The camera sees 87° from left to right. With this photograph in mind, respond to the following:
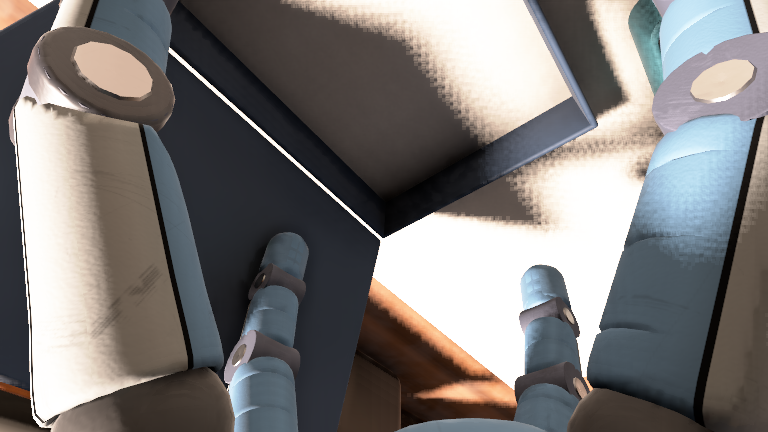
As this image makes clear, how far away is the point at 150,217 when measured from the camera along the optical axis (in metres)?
0.052

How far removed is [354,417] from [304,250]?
9.35 inches

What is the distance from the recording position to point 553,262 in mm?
299

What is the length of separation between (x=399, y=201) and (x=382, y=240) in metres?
0.045

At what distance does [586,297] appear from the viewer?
32.6cm

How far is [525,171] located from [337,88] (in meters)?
0.121

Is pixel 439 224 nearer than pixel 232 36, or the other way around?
pixel 232 36

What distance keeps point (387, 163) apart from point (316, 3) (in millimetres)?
94

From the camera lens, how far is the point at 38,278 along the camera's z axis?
0.046 metres

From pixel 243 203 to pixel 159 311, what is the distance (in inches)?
5.32

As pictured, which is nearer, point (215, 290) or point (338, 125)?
point (215, 290)

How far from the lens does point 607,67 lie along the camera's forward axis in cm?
19.9

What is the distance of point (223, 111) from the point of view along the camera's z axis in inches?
7.21

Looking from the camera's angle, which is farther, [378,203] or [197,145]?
[378,203]

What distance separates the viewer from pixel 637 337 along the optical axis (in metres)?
0.045

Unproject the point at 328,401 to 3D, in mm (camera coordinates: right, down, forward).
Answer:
(-25, 82, 178)

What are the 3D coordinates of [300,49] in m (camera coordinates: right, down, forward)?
(-0.041, -0.082, 0.199)

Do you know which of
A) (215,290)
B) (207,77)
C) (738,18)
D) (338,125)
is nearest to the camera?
(738,18)

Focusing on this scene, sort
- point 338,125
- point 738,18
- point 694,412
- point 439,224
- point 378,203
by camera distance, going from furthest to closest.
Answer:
point 439,224
point 378,203
point 338,125
point 738,18
point 694,412

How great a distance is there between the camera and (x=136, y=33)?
67mm

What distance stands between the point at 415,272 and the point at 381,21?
186mm

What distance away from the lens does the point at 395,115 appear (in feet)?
0.727

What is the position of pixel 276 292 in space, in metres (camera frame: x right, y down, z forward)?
(-0.040, 0.028, 0.148)
